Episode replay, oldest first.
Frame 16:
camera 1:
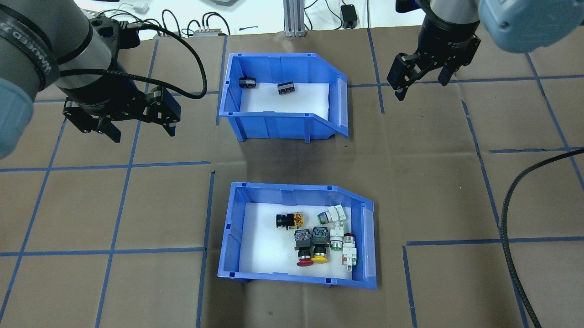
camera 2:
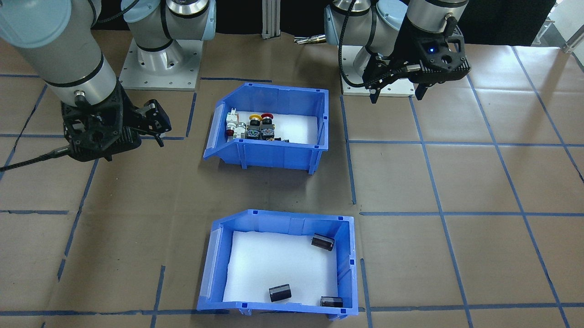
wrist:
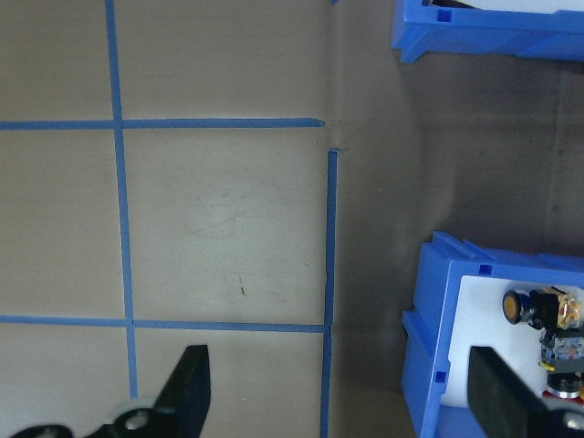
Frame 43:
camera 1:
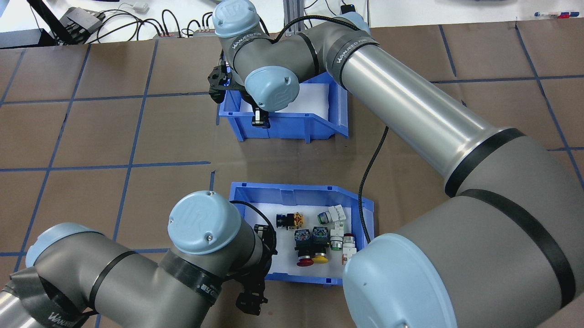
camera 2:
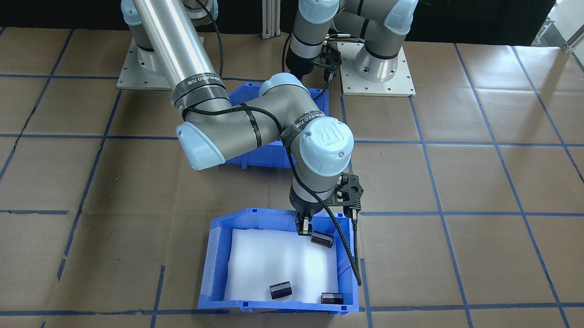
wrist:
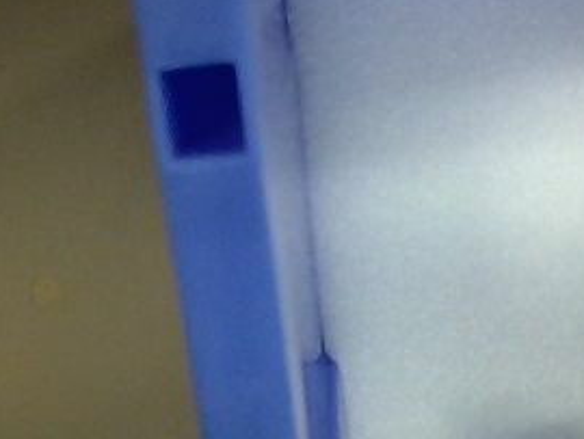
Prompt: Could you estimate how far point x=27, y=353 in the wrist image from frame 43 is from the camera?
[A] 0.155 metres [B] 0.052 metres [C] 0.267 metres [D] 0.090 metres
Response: C

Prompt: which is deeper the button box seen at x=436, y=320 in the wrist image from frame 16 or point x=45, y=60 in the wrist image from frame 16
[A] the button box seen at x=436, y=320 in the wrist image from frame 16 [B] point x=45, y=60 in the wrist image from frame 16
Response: B

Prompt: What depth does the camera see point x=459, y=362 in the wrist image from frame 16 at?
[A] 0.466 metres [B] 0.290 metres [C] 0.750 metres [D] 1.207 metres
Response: A

